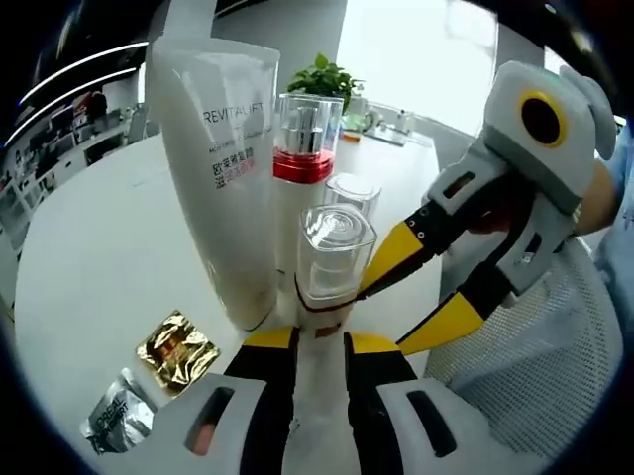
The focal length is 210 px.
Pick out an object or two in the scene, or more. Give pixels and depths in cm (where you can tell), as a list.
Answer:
- potted plant [323, 77]: 77.7 cm
- short clear-lidded jar [352, 193]
- gold sachet [176, 348]: 12.7 cm
- white counter [98, 247]
- small clear-capped bottle [330, 259]
- tall white tube [223, 169]: 6.3 cm

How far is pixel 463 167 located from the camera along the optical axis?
0.333 ft

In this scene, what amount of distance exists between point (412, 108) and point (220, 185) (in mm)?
2439

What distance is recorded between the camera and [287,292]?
0.18m

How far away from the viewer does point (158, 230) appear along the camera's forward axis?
0.23 meters

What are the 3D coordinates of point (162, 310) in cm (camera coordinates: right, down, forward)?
(-15.0, 6.9, 14.9)

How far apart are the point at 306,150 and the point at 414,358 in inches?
7.34

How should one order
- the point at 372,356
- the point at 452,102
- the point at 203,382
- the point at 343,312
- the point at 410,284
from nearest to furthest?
the point at 203,382 → the point at 372,356 → the point at 343,312 → the point at 410,284 → the point at 452,102

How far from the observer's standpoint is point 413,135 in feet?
4.08

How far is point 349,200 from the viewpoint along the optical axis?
0.339ft

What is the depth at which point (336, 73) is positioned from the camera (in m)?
0.81

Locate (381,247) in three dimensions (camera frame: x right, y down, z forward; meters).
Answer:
(0.032, 0.005, 0.109)

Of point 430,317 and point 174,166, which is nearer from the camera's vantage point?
point 174,166

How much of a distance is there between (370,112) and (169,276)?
45.34 inches

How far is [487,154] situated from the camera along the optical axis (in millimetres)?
92

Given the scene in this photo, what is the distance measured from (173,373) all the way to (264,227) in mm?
145

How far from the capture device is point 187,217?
0.211 feet

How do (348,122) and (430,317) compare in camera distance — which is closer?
(430,317)
